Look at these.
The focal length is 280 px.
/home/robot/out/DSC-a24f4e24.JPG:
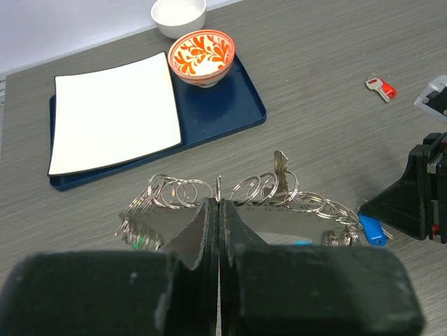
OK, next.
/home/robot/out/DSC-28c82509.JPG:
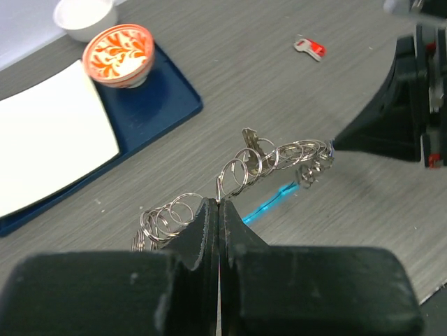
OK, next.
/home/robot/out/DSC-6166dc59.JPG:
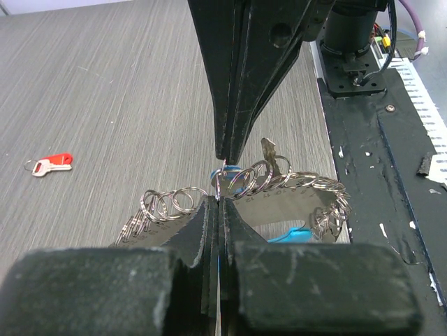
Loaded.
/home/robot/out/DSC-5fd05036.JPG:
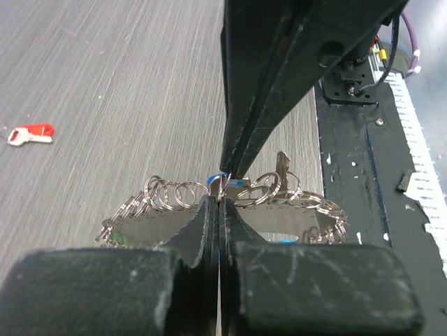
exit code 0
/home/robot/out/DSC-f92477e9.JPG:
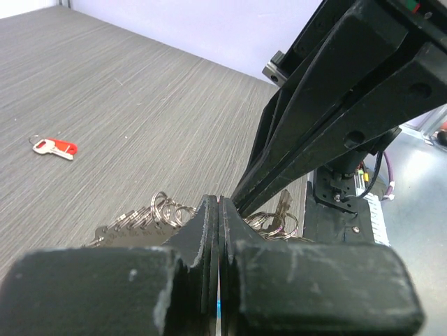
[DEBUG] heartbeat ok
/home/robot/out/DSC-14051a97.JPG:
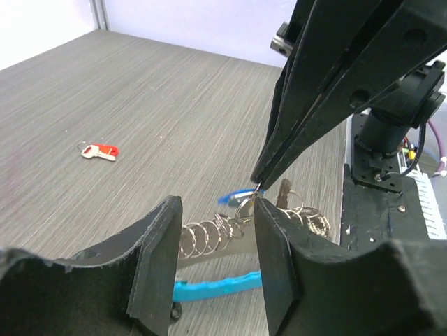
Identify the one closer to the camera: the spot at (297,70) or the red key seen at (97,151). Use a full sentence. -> Between the spot at (297,70) and the red key seen at (97,151), the one more in the foreground is the spot at (297,70).
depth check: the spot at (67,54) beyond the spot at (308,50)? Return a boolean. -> True
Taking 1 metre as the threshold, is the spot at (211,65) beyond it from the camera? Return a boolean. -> False
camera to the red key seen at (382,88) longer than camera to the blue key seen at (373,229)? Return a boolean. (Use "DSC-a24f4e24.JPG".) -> True
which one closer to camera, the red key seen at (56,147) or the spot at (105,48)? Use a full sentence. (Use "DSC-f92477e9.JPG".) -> Between the red key seen at (56,147) and the spot at (105,48), the lens is nearest to the red key seen at (56,147).
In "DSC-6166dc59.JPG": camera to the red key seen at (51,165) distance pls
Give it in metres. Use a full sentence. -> Along the camera's viewing axis, the red key seen at (51,165) is 0.351 metres out.
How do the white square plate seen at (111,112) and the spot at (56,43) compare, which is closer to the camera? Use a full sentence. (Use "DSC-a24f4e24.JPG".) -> Of the white square plate seen at (111,112) and the spot at (56,43), the shallower in depth is the white square plate seen at (111,112).
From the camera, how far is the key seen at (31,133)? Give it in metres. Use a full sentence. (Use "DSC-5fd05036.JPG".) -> The camera sees the key seen at (31,133) at a depth of 0.329 metres.
